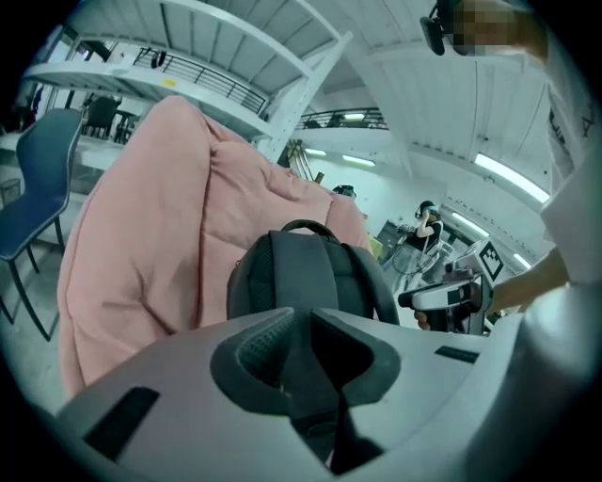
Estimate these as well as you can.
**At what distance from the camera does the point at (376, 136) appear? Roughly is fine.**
It's roughly 2.8 meters from the lens.

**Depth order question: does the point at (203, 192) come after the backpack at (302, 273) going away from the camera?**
Yes

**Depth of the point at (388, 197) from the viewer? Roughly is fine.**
That's 3.5 meters.

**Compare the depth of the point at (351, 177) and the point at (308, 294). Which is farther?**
Looks like the point at (351, 177).

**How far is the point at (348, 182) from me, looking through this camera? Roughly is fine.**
Close to 4.3 meters.

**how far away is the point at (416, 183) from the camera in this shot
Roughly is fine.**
Depth: 3.0 meters.

